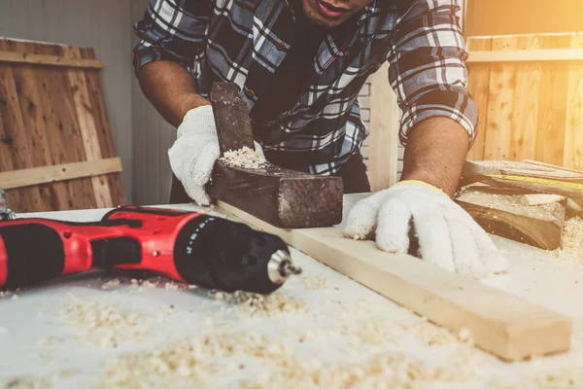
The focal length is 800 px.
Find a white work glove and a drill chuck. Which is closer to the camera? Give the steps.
White work glove: at (429, 227), depth ≈ 78.7 cm
Drill chuck: at (231, 256), depth ≈ 67.3 cm
Compare the depths: 67.3 < 78.7
Closer to the camera: drill chuck
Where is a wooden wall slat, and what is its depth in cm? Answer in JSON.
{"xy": [63, 128], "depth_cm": 245.2}
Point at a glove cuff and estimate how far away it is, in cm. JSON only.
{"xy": [422, 184], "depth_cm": 93.0}
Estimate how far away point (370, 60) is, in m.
1.27
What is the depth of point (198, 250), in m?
0.70
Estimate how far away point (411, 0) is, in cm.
121.6
